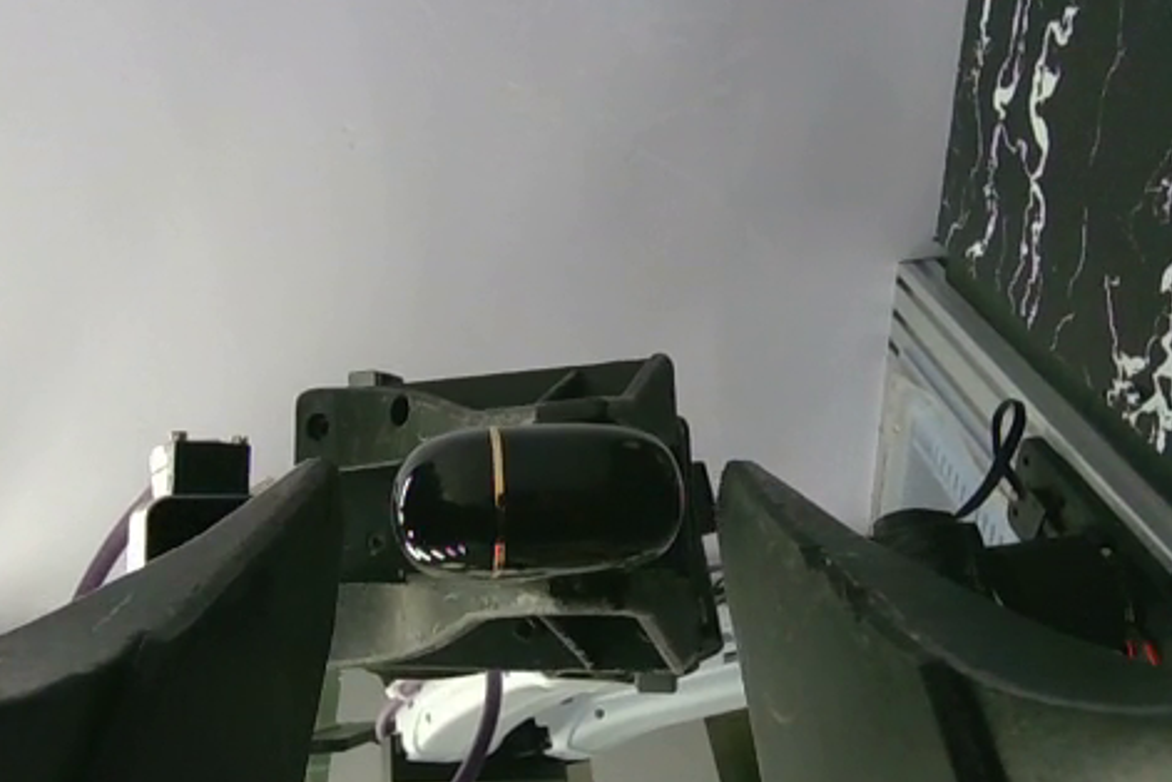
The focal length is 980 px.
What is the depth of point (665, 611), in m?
0.189
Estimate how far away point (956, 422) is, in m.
0.693
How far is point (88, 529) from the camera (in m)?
0.834
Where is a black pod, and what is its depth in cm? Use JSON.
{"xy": [493, 501], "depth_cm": 13.7}
